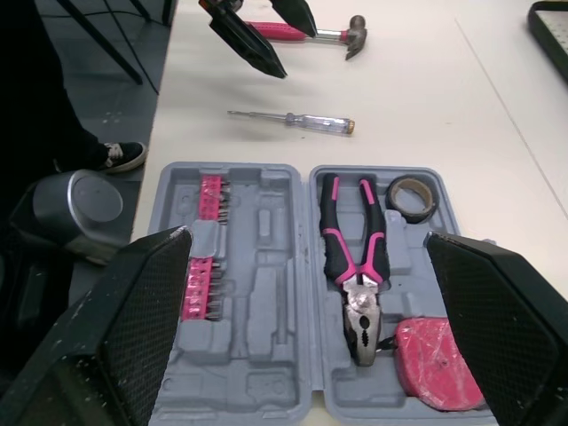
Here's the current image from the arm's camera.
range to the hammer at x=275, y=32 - 43.4 cm
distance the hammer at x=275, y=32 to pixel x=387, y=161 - 23.0 cm
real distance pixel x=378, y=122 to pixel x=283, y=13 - 14.2 cm
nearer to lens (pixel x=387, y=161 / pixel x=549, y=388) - pixel x=549, y=388
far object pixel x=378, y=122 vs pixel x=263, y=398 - pixel x=378, y=122
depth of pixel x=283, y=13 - 32.9 cm
